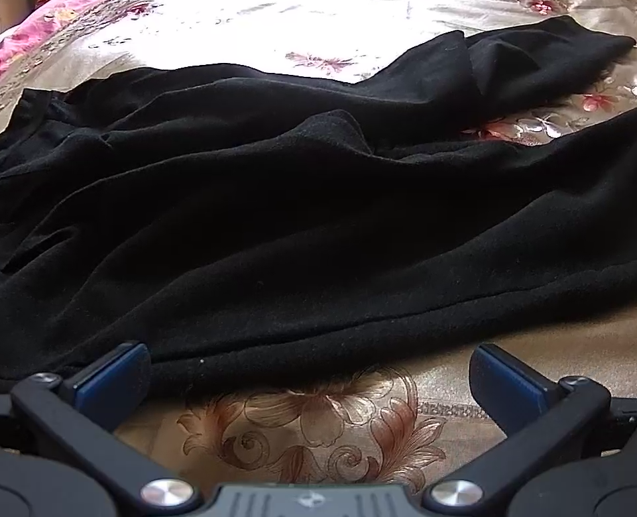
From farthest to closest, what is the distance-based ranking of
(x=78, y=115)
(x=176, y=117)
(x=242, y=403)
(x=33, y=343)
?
(x=78, y=115), (x=176, y=117), (x=33, y=343), (x=242, y=403)

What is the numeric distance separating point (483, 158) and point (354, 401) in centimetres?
17.2

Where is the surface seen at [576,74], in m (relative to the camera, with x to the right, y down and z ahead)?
(0.242, -0.168, 0.396)

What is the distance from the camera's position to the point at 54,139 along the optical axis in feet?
1.269

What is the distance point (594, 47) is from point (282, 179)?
41.9 centimetres

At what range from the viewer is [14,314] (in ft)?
0.768

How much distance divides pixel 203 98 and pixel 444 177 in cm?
19.0

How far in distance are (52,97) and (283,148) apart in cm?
31.2

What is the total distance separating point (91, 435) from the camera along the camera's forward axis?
7.3 centimetres

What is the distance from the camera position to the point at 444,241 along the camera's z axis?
0.252m

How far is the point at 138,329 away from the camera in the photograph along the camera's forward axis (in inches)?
8.10

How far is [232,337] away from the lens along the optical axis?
0.662ft

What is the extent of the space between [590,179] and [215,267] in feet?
0.746

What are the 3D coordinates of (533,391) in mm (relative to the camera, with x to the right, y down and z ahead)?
(47, 30, 100)

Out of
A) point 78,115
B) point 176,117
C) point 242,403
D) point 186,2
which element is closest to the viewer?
point 242,403

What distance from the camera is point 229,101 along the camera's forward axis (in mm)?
340

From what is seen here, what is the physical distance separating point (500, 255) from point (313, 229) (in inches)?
3.72

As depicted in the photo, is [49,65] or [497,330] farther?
[49,65]

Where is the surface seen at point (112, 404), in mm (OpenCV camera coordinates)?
(-49, 35, 107)

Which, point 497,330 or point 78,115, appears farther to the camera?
point 78,115

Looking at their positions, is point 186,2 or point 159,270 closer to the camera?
point 159,270

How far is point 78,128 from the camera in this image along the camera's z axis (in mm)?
393

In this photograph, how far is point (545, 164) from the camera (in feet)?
0.915
